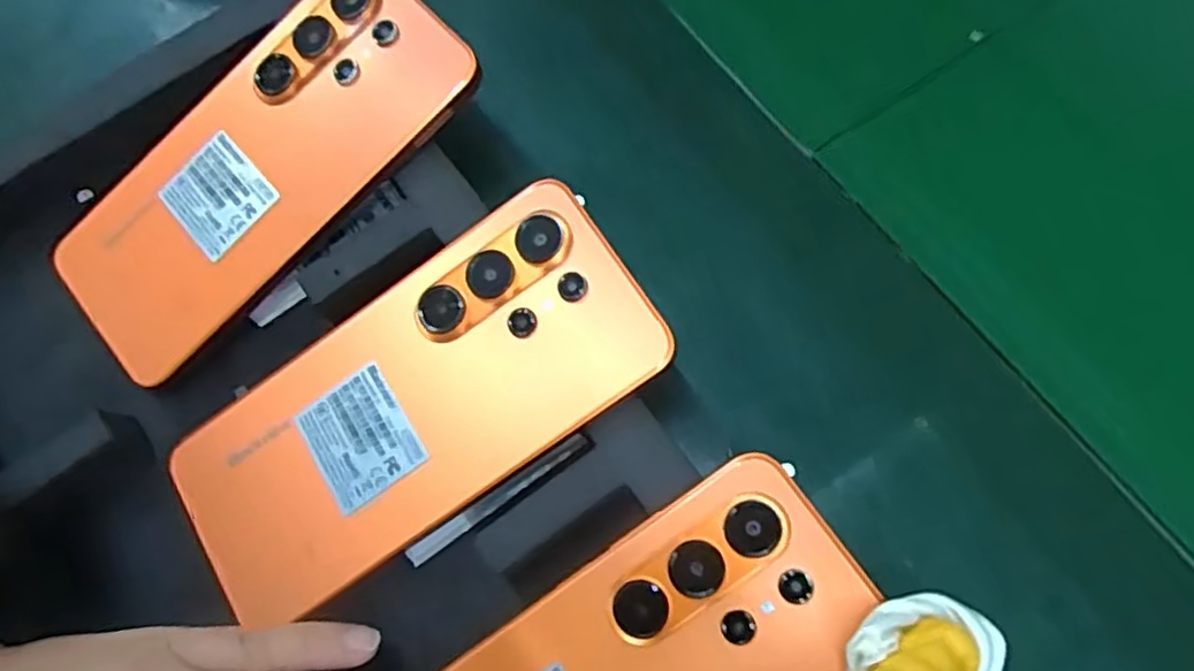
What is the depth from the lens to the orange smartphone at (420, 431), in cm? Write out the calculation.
Opposite edges: (206, 558), (625, 264)
Actual size across the view ≈ 16.8 cm
Size in the image = √((625 - 206)² + (558 - 264)²) = 512 px
Focal length ≈ 750 px
Distance = focal length · actual size / size in the image = 750 · 16.8 / 512 = 24.6 cm
